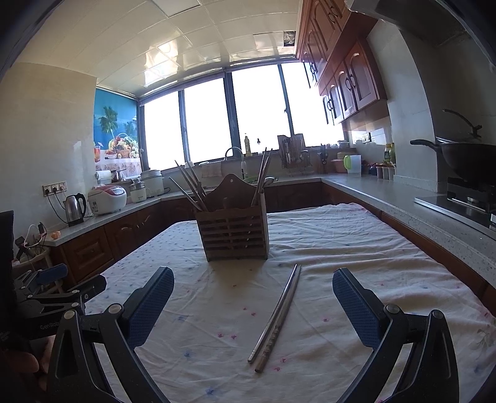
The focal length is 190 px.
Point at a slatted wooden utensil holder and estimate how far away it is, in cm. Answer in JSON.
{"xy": [231, 232], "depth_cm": 40.2}
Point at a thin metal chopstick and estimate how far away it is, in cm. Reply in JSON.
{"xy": [288, 284], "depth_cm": 29.7}
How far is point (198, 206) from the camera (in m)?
0.403
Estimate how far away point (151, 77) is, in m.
1.721
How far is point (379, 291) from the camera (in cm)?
22.2
